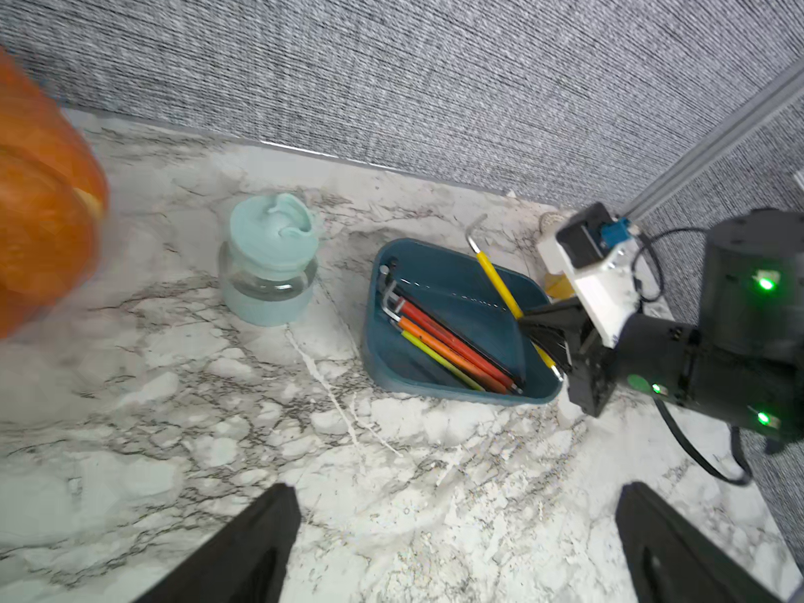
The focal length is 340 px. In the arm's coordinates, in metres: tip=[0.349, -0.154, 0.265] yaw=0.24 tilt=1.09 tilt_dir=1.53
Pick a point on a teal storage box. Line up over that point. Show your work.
Teal storage box: pixel (439, 275)
Going straight down, the gripper lands at: (312, 518)
Gap right in the picture ≈ 0.100 m
Gap up in the picture ≈ 0.253 m
Picture right, in the arm's axes = (cos(yaw), sin(yaw)) = (cos(0.24), sin(0.24)) = (0.971, 0.238)
Picture up, in the arm's axes = (-sin(yaw), cos(yaw)) = (-0.238, 0.971)
Move = gap right · picture right + gap up · picture up = 0.100 · (0.971, 0.238) + 0.253 · (-0.238, 0.971) = (0.037, 0.269) m
Target = tip + move = (0.349, -0.154) + (0.037, 0.269) = (0.386, 0.115) m
Distance to move = √(0.037² + 0.269²) = 0.272 m
Lined up already (within 0.02 m)? 0.272 ≥ 0.02, so no
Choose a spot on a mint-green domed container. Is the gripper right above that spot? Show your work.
Mint-green domed container: pixel (268, 249)
Going straight down, the gripper lands at: (312, 518)
Gap right in the picture ≈ -0.081 m
Gap up in the picture ≈ 0.164 m
Picture right, in the arm's axes = (cos(yaw), sin(yaw)) = (cos(0.24), sin(0.24)) = (0.971, 0.238)
Picture up, in the arm's axes = (-sin(yaw), cos(yaw)) = (-0.238, 0.971)
Move = gap right · picture right + gap up · picture up = -0.081 · (0.971, 0.238) + 0.164 · (-0.238, 0.971) = (-0.118, 0.140) m
Target = tip + move = (0.349, -0.154) + (-0.118, 0.140) = (0.231, -0.014) m
Distance to move = √((-0.118)² + 0.140²) = 0.183 m
Lined up (within 0.02 m)? 0.183 ≥ 0.02, so no
